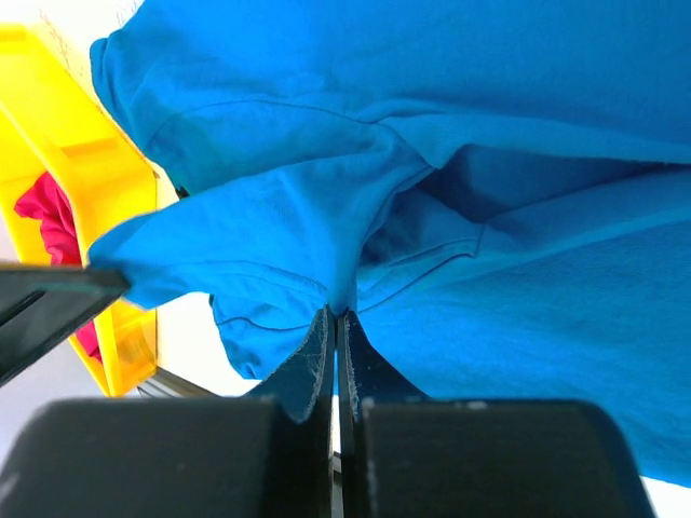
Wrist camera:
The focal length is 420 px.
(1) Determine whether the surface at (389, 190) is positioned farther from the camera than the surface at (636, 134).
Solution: yes
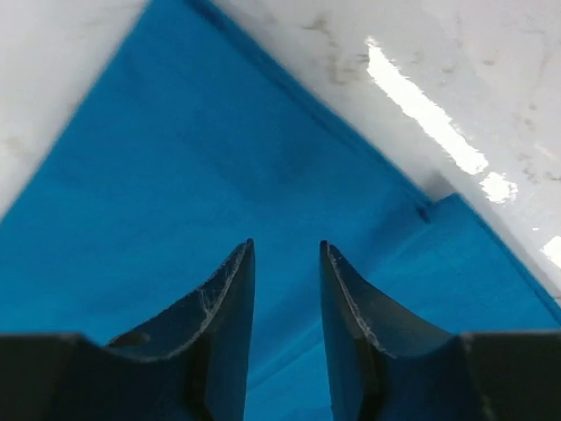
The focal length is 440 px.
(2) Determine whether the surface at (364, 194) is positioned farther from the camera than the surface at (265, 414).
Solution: no
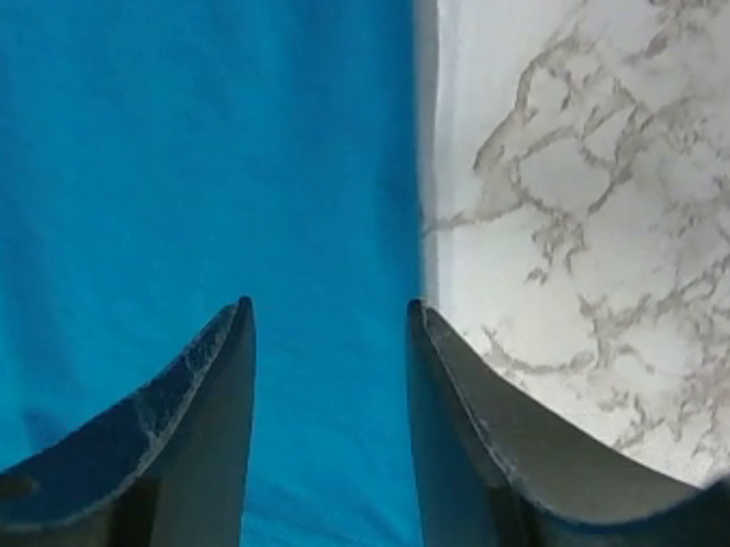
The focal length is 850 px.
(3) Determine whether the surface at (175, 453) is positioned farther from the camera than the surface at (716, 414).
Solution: no
